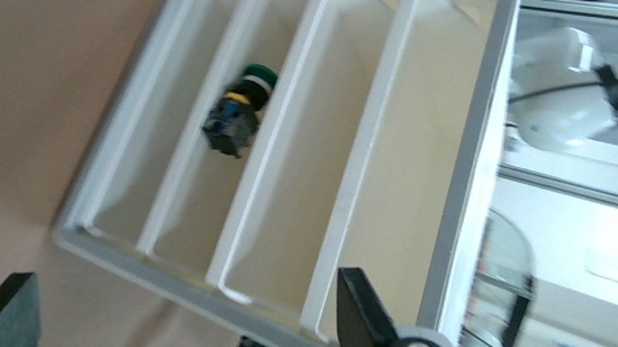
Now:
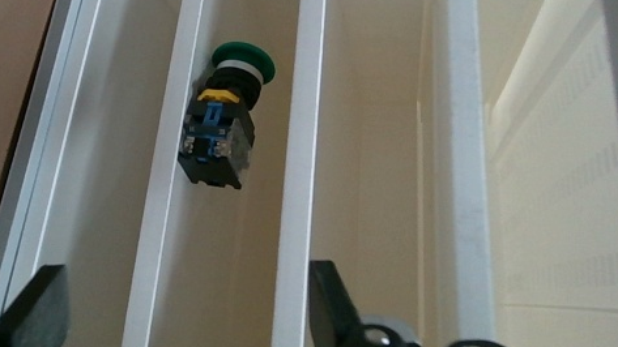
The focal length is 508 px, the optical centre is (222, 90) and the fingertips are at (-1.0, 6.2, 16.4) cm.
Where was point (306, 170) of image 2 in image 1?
[263, 152]
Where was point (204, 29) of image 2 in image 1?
[241, 51]
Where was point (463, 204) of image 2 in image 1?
[343, 189]
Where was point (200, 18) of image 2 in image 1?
[234, 47]
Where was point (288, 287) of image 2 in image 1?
[232, 221]
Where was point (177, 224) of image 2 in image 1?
[195, 172]
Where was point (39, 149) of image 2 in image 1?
[123, 109]
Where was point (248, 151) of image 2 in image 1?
[249, 136]
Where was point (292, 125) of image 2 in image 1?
[263, 125]
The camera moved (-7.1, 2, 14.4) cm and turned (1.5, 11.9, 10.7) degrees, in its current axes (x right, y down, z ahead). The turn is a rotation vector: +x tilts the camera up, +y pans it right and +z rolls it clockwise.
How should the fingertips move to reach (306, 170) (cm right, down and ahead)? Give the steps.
Same point in image 1: (263, 152)
Lens distortion: small
With the camera's turn undone = (263, 152) rotated by (-1.5, -11.9, -10.7) degrees = (170, 167)
Shift in x = 170 − 306 = -136 px
Pixels from centre = 170 − 222 = -52 px
Depth = (focal length × move right − pixels from centre × move ahead) ÷ shift = (508 × (-7.1) − (-52) × 14.4) ÷ (-136) = (-3606.8 − (-748.8)) ÷ (-136) = -2858 ÷ (-136) = 21.0 cm
Right of the camera = (x − centre x) × depth ÷ focal length = (306 − 222) × 21.0 ÷ 508 = 3.5 cm
Down from the camera = (y − centre y) × depth ÷ focal length = (170 − 90) × 21.0 ÷ 508 = 3.3 cm
Offset = (right, down, depth) − fingertips = (3.5, 3.3, 21.0) − (-1.0, 6.2, 16.4) = (4.5, -2.9, 4.6) cm
Between the fingers? no
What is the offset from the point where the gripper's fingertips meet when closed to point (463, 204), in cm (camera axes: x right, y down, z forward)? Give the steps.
Same point in image 1: (343, 189)
Lens distortion: small
With the camera's turn undone = (343, 189) rotated by (-1.5, -11.9, -10.7) degrees = (253, 186)
Shift in x = 253 − 463 = -210 px
Pixels from centre = 253 − 222 = 31 px
Depth = (focal length × move right − pixels from centre × move ahead) ÷ shift = (508 × (-7.1) − 31 × 14.4) ÷ (-210) = (-3606.8 − 446.4) ÷ (-210) = -4053.2 ÷ (-210) = 19.3 cm
Right of the camera = (x − centre x) × depth ÷ focal length = (463 − 222) × 19.3 ÷ 508 = 9.2 cm
Down from the camera = (y − centre y) × depth ÷ focal length = (204 − 90) × 19.3 ÷ 508 = 4.3 cm
Offset = (right, down, depth) − fingertips = (9.2, 4.3, 19.3) − (-1.0, 6.2, 16.4) = (10.2, -1.9, 2.9) cm
Between the fingers? no
